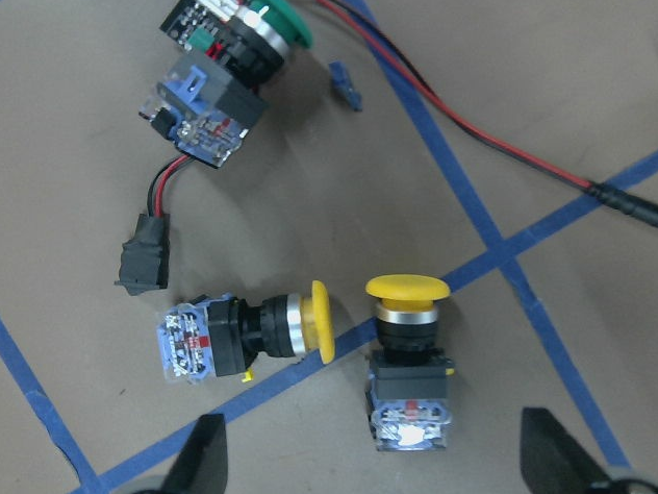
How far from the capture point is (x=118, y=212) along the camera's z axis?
0.243 m

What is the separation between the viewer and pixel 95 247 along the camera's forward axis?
0.243m

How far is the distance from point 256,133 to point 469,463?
20.3 centimetres

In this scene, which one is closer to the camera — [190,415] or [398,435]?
[398,435]

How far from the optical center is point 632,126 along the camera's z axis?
0.248 m

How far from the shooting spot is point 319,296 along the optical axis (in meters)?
0.218

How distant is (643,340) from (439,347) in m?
0.109

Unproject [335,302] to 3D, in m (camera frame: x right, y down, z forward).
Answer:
(0.004, 0.029, 0.249)

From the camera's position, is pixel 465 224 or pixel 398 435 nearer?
pixel 398 435

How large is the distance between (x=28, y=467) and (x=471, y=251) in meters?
0.251

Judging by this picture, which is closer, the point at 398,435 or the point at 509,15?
the point at 398,435

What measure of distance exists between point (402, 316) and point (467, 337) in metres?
0.052

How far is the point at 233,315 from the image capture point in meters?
0.219

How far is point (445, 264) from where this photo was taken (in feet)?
0.815

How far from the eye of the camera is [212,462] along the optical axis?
0.131 meters

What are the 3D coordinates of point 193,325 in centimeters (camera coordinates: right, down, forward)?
(-6.1, 3.5, 21.6)

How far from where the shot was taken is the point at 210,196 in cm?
24.4

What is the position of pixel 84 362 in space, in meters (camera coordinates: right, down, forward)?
(-0.123, 0.058, 0.244)

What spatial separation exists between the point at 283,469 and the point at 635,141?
0.249 metres

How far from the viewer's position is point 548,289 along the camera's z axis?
0.249m

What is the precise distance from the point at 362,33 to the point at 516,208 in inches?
4.66
